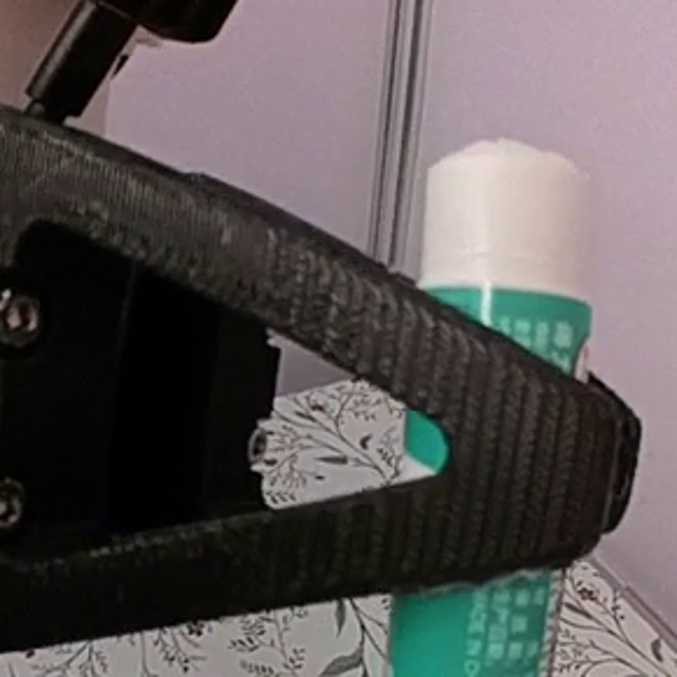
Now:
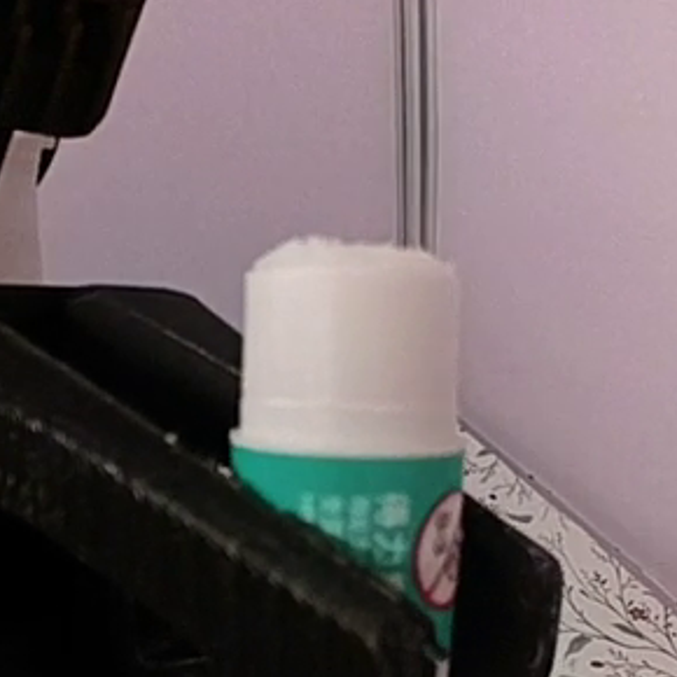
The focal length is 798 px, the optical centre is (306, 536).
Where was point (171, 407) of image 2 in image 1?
moved
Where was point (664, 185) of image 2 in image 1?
[647, 173]
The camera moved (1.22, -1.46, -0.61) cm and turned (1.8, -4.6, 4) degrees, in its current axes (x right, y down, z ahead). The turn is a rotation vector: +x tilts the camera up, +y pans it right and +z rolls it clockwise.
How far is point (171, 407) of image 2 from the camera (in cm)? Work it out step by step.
In image 1: it moved, so can't triangulate
Depth ~ 9.8 cm
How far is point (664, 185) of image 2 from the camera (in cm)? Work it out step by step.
In image 1: (647, 173)
Lens distortion: too large to triangulate
Depth ~ 51.3 cm
